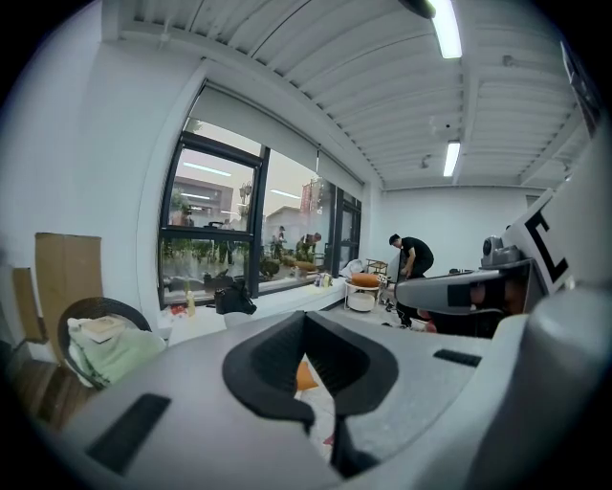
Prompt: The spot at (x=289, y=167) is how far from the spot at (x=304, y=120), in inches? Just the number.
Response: 26.9

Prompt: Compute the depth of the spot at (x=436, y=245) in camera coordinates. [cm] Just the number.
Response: 285.7

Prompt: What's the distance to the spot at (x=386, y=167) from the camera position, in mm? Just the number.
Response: 2927

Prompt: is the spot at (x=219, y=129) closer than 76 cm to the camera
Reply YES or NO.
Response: NO.

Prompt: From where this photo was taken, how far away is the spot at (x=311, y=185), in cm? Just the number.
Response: 216.6

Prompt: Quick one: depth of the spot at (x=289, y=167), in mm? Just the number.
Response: 1804

